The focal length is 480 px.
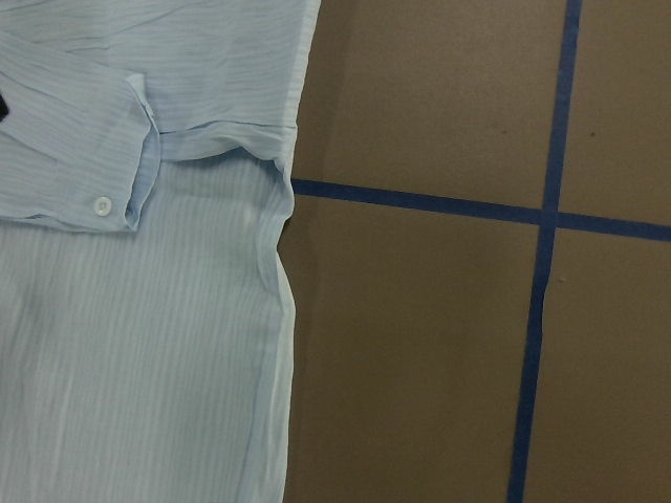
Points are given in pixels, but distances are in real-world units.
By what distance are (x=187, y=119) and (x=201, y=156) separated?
1.11 inches

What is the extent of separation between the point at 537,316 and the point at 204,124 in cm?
24.0

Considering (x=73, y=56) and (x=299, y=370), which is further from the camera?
(x=73, y=56)

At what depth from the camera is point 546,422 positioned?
0.957ft

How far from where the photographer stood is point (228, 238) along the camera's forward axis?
1.006ft

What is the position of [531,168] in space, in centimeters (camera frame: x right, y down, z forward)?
(12.2, -5.1, 30.4)

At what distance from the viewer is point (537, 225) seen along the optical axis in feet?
0.987

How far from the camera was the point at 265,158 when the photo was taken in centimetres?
30.0

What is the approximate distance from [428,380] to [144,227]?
204 millimetres

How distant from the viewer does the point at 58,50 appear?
32.5 cm

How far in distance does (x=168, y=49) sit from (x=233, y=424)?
0.811 feet

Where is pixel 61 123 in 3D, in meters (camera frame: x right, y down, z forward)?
(-0.181, -0.084, 0.319)

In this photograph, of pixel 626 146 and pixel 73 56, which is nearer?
pixel 626 146

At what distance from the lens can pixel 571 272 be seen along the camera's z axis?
29.7 centimetres

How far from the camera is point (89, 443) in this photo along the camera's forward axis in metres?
0.304

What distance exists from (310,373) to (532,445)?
140mm

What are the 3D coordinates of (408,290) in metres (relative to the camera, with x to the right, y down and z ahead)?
(0.045, 0.025, 0.302)

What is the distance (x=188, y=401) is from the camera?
303mm

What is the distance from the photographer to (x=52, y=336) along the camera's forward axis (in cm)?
31.1

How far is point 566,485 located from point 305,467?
6.17 inches
